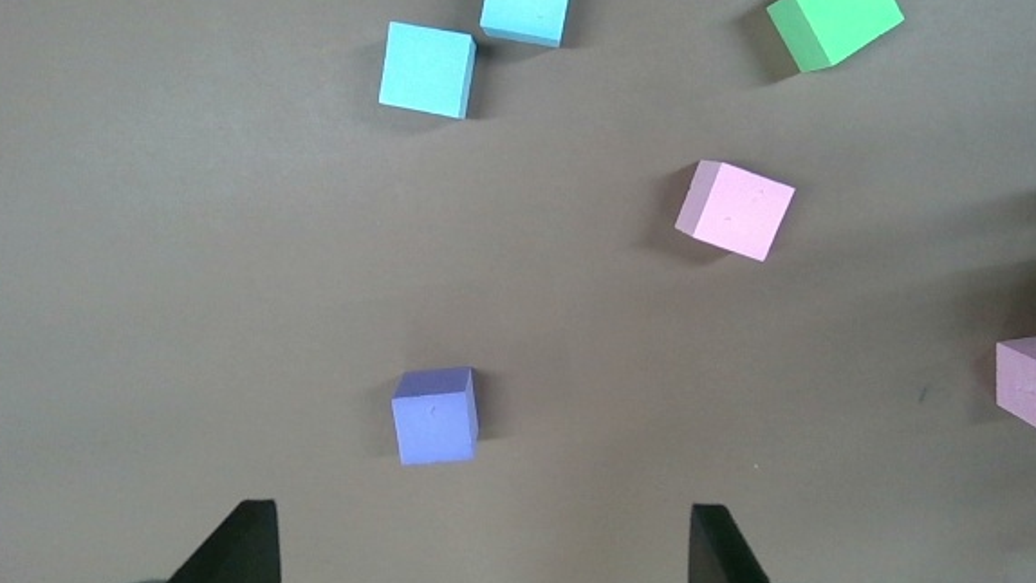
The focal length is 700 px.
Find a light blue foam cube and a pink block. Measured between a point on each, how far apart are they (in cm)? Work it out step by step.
Light blue foam cube: pixel (435, 408), depth ≈ 56.5 cm
Pink block: pixel (731, 208), depth ≈ 52.6 cm
Offset in the image plane ≈ 27.7 cm
Depth offset = 56.5 - 52.6 = 3.9 cm
Distance = sqrt(offset in the image plane^2 + depth offset^2) = sqrt(27.7^2 + 3.9^2) = 28.0 cm
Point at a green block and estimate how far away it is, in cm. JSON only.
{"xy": [823, 20], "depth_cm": 49.9}
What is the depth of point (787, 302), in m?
0.607
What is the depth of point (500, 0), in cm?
50.1
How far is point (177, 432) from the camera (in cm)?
63.2
